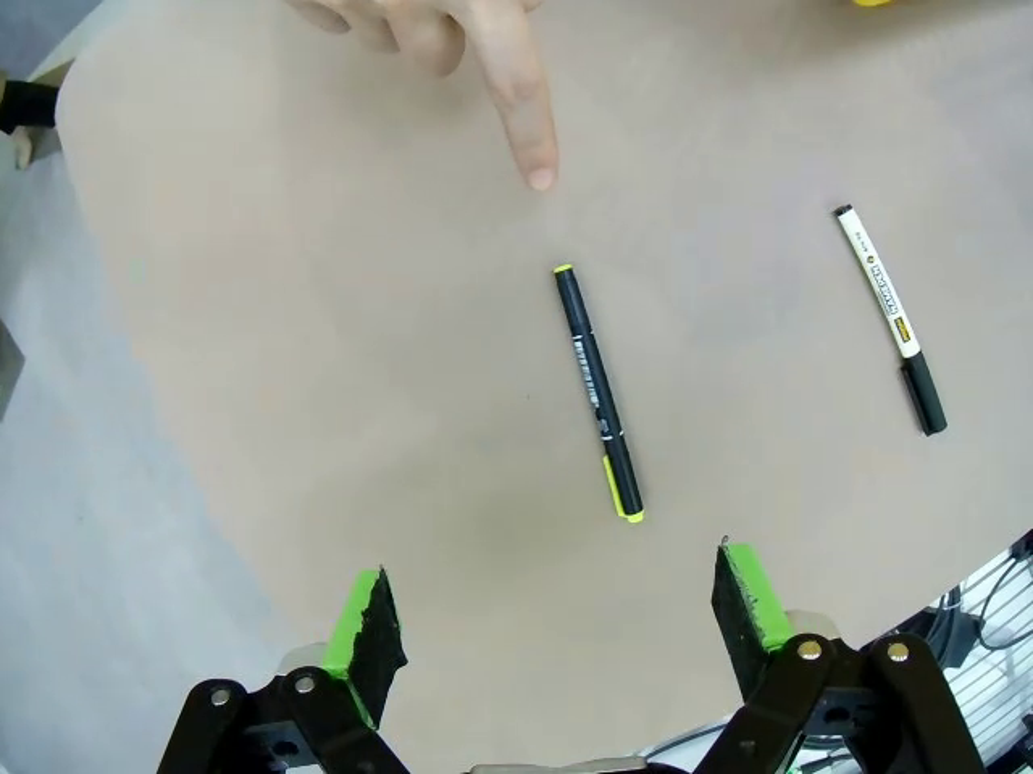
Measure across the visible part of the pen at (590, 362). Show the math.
Real span ~ 13.4 cm
Edges: (565, 264), (633, 522)
Span in the image = sqrt((633 - 565)**2 + (522 - 264)**2) = 267 px
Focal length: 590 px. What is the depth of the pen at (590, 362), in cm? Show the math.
Distance = focal length * real span / span in the image = 590 * 13.4 / 267 = 29.6 cm
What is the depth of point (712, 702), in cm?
31.7
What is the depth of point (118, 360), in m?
1.252
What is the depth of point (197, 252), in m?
0.294
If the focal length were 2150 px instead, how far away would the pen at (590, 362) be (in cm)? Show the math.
Distance = focal length * real span / span in the image = 2150 * 13.4 / 267 = 107.9 cm
